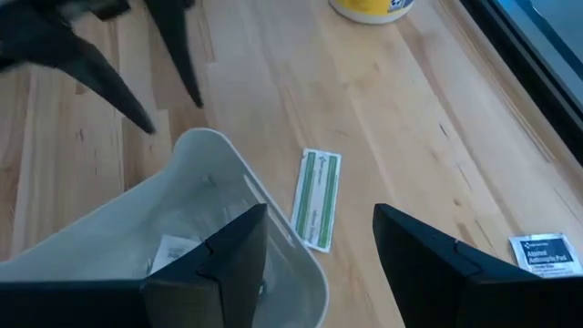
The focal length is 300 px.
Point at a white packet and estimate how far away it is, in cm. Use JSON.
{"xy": [544, 253], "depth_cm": 23.8}
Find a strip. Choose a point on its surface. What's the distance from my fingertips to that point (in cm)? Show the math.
Where the fingertips would meet: pixel (325, 214), depth ≈ 10.9 cm
Strip: pixel (317, 198), depth ≈ 25.7 cm
Ahead = object depth - fingertip depth = 25.7 - 10.9 = 14.8 cm
Right of the fingertips ≈ 0.7 cm
Down from the fingertips ≈ 1.1 cm
Total distance = sqrt(ahead^2 + right^2 + down^2) = sqrt(14.8^2 + 0.7^2 + 1.1^2) = 14.9 cm
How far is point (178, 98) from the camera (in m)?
0.297
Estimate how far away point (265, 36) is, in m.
0.334
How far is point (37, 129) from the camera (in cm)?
27.9
